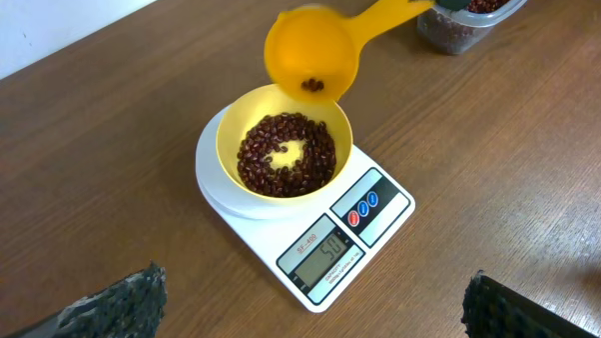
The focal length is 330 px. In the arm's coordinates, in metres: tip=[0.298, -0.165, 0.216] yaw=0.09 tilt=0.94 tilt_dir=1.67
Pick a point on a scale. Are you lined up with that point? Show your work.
Scale: pixel (315, 240)
Where the gripper would land, going straight down: (319, 326)
Error right in the image ≈ -0.004 m
Error up in the image ≈ 0.075 m
Image right, in the arm's axes = (cos(yaw), sin(yaw)) = (cos(0.09), sin(0.09)) = (0.996, 0.090)
Image up, in the arm's axes = (-sin(yaw), cos(yaw)) = (-0.090, 0.996)
Move = error right · image right + error up · image up = -0.004 · (0.996, 0.090) + 0.075 · (-0.090, 0.996) = (-0.011, 0.074) m
New position = tip + move = (0.298, -0.165) + (-0.011, 0.074) = (0.287, -0.091) m
Length of the move = √((-0.011)² + 0.074²) = 0.075 m
Lined up (within 0.02 m)? 0.075 ≥ 0.02, so no
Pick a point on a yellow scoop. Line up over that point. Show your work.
Yellow scoop: pixel (317, 39)
Where the gripper would land, going straight down: (319, 326)
Error right in the image ≈ -0.002 m
Error up in the image ≈ 0.175 m
Image right, in the arm's axes = (cos(yaw), sin(yaw)) = (cos(0.09), sin(0.09)) = (0.996, 0.090)
Image up, in the arm's axes = (-sin(yaw), cos(yaw)) = (-0.090, 0.996)
Move = error right · image right + error up · image up = -0.002 · (0.996, 0.090) + 0.175 · (-0.090, 0.996) = (-0.018, 0.174) m
New position = tip + move = (0.298, -0.165) + (-0.018, 0.174) = (0.280, 0.009) m
Length of the move = √((-0.018)² + 0.174²) = 0.175 m
Lined up to begin with (within 0.02 m)? 0.175 ≥ 0.02, so no
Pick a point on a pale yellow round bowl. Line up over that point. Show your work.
Pale yellow round bowl: pixel (265, 101)
Where the gripper would land, going straight down: (319, 326)
Error right in the image ≈ -0.055 m
Error up in the image ≈ 0.199 m
Image right, in the arm's axes = (cos(yaw), sin(yaw)) = (cos(0.09), sin(0.09)) = (0.996, 0.090)
Image up, in the arm's axes = (-sin(yaw), cos(yaw)) = (-0.090, 0.996)
Move = error right · image right + error up · image up = -0.055 · (0.996, 0.090) + 0.199 · (-0.090, 0.996) = (-0.073, 0.193) m
New position = tip + move = (0.298, -0.165) + (-0.073, 0.193) = (0.225, 0.028) m
Length of the move = √((-0.073)² + 0.193²) = 0.206 m
Lined up to begin with (within 0.02 m)? 0.206 ≥ 0.02, so no
